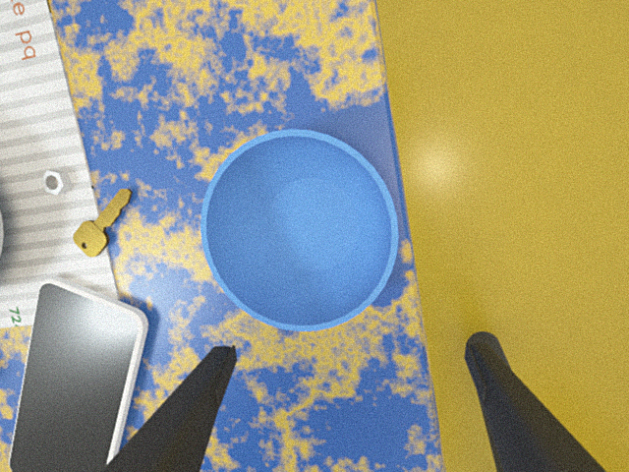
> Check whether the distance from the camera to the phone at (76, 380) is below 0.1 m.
No.
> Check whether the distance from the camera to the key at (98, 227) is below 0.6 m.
Yes.
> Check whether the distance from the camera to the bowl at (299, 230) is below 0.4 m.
Yes.
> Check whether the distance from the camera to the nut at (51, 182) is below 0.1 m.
No.
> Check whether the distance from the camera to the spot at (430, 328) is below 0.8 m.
No.
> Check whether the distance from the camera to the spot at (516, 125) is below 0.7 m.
No.
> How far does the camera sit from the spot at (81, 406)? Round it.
That's 0.28 m.
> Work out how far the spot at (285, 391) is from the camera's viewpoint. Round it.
The camera is 0.25 m from the spot at (285, 391).
